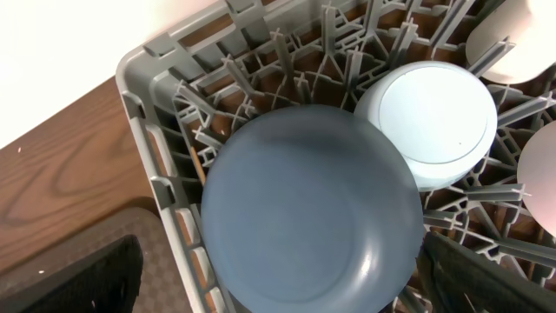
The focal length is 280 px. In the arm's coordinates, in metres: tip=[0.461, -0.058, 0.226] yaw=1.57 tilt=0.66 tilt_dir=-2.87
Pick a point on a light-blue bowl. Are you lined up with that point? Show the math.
Light-blue bowl: at (313, 209)
Where the gripper would land, going straight down: (307, 233)
Gap right in the image ≈ 0.005 m
Gap up in the image ≈ 0.018 m
Image right, in the arm's axes = (cos(yaw), sin(yaw)) = (cos(1.57), sin(1.57)) = (0.001, 1.000)
Image up, in the arm's axes = (-sin(yaw), cos(yaw)) = (-1.000, 0.001)
Move = gap right * image right + gap up * image up = 0.005 * (0.001, 1.000) + 0.018 * (-1.000, 0.001) = (-0.018, 0.005) m
Goal = tip + move = (0.461, -0.058) + (-0.018, 0.005) = (0.443, -0.053) m
Length of the move = sqrt((-0.018)^2 + 0.005^2) = 0.019 m
Lined up (within 0.02 m)? 0.019 < 0.02, so yes
